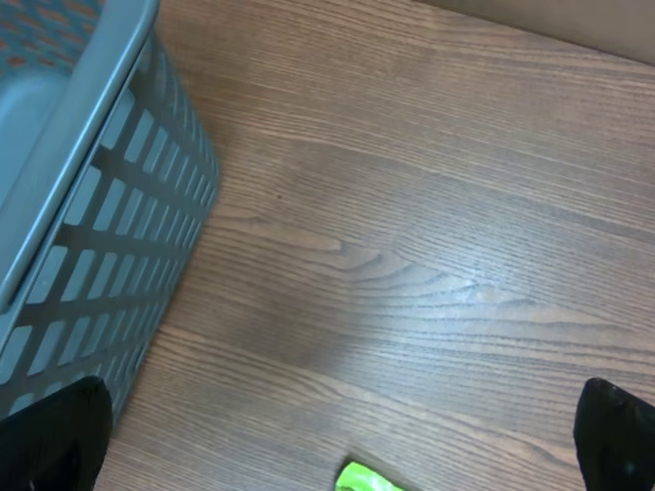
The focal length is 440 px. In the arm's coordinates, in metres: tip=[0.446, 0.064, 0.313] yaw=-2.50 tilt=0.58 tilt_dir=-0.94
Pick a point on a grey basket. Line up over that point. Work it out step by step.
Grey basket: pixel (59, 169)
Going straight down, the gripper lands at: (333, 324)
Gap right in the picture ≈ -0.095 m
Gap up in the picture ≈ 0.066 m
Picture right, in the arm's axes = (cos(yaw), sin(yaw)) = (cos(-2.50), sin(-2.50)) = (-0.801, -0.598)
Picture up, in the arm's axes = (-sin(yaw), cos(yaw)) = (0.598, -0.801)
Move = gap right × picture right + gap up × picture up = -0.095 × (-0.801, -0.598) + 0.066 × (0.598, -0.801) = (0.116, 0.004) m
New position = tip + move = (0.446, 0.064) + (0.116, 0.004) = (0.562, 0.068) m
Length of the move = √(0.116² + 0.004²) = 0.116 m
Already lined up (within 0.02 m)? 0.116 ≥ 0.02, so no
